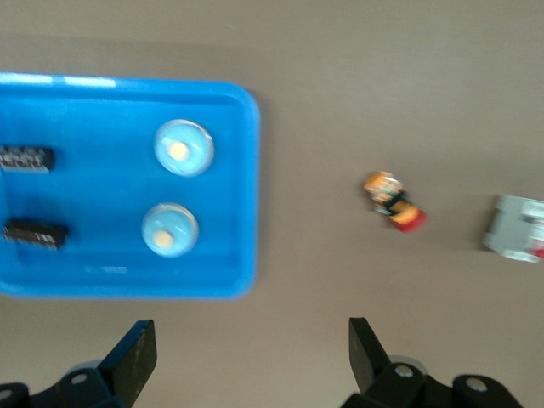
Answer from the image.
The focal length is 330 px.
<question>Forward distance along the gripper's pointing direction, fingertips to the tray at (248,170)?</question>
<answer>226 millimeters</answer>
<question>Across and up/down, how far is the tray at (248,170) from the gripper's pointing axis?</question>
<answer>left by 16 millimeters, then up by 74 millimeters</answer>
